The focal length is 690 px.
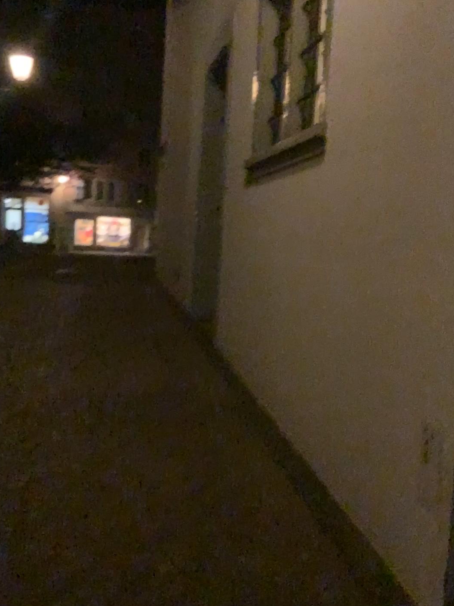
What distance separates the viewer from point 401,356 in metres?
2.47

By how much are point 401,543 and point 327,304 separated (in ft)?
3.85

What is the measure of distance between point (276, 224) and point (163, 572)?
2.22 m

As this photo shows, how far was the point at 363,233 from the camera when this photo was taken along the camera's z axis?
2.87 m

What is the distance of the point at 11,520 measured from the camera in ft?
10.9

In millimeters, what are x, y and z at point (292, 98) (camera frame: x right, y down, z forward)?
(404, -1267, 4261)

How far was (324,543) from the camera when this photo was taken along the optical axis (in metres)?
3.15

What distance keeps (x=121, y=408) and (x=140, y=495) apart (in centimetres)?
144

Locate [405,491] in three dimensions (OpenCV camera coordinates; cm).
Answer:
(62, 65, 240)

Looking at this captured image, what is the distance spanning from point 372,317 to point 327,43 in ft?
4.86

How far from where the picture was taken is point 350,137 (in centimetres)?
307

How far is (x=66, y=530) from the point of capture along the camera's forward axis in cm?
322

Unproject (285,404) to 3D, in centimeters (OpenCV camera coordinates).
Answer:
(33, 57, 391)

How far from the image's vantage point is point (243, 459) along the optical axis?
163 inches

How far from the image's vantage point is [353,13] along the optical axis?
307 cm

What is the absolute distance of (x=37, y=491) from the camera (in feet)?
11.9

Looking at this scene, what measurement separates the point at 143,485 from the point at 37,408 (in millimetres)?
1514
